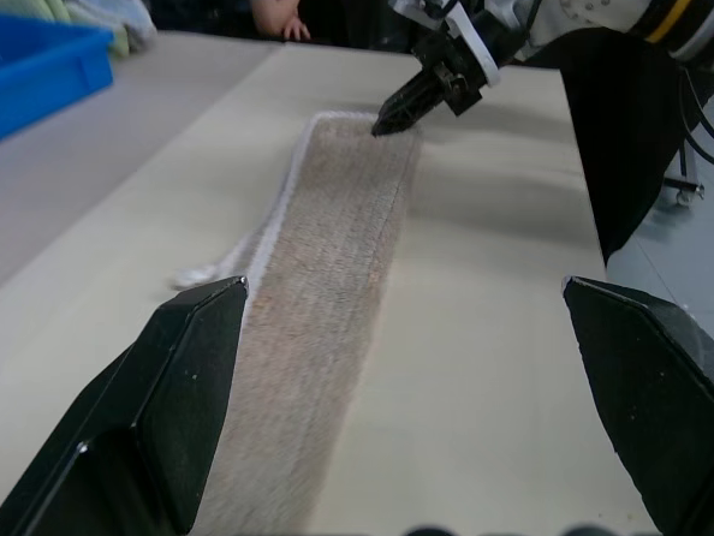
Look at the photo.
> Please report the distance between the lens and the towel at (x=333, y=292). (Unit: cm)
Roughly 28.9 cm
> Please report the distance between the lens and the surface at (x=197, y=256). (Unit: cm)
Roughly 31.8 cm
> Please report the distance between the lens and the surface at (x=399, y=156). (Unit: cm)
Roughly 41.9 cm
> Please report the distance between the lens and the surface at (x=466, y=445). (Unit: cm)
Roughly 22.3 cm
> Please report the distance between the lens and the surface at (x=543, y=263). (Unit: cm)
Roughly 32.2 cm
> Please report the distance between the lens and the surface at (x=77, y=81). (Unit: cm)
Roughly 51.9 cm
